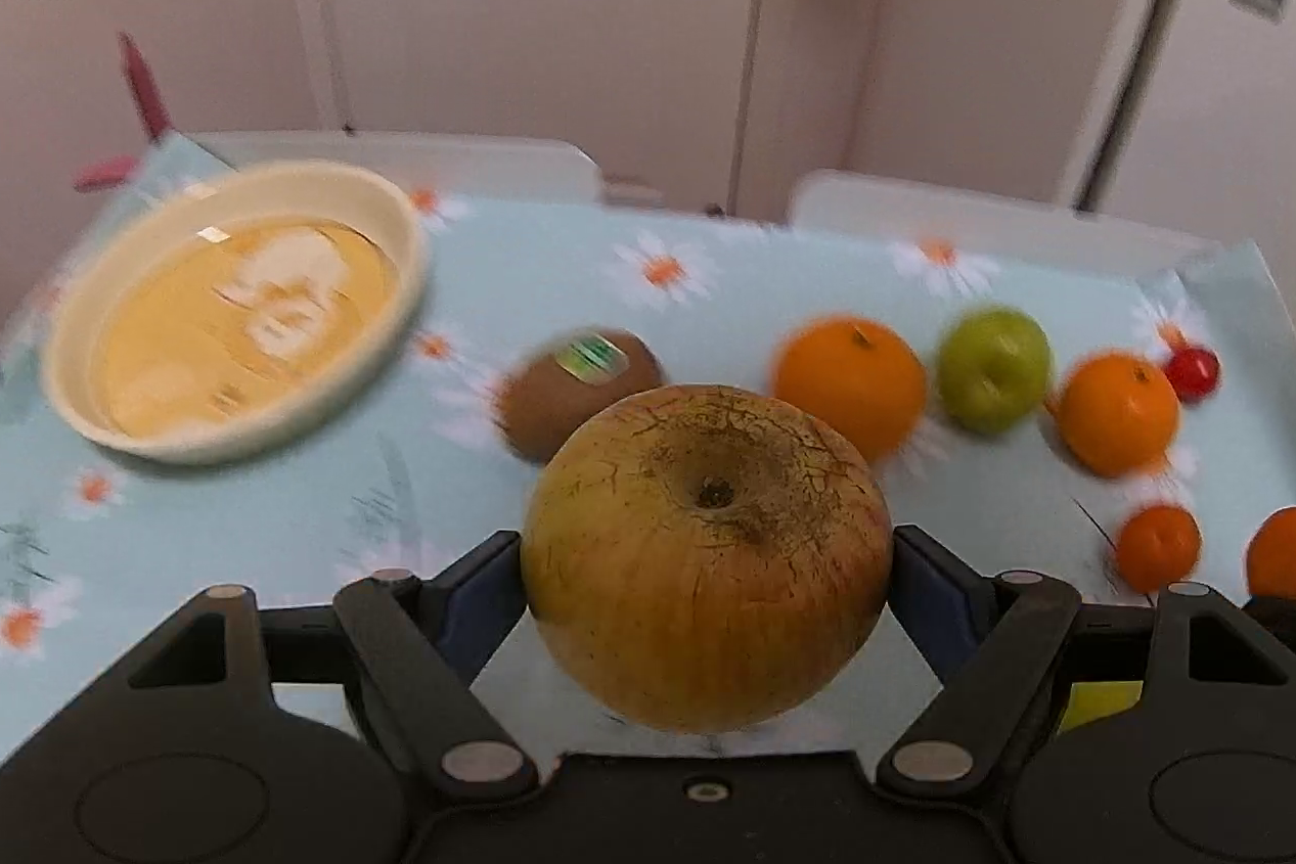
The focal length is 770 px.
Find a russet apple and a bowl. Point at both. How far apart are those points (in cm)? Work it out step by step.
Russet apple: at (708, 557), depth ≈ 11.8 cm
Bowl: at (237, 317), depth ≈ 32.5 cm
Difference in the image plane ≈ 23.8 cm
Depth difference = 32.5 - 11.8 = 20.7 cm
Total distance = sqrt(difference in the image plane^2 + depth difference^2) = sqrt(23.8^2 + 20.7^2) = 31.5 cm
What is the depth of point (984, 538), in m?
0.28
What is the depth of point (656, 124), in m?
1.32
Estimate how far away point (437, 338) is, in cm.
33.7
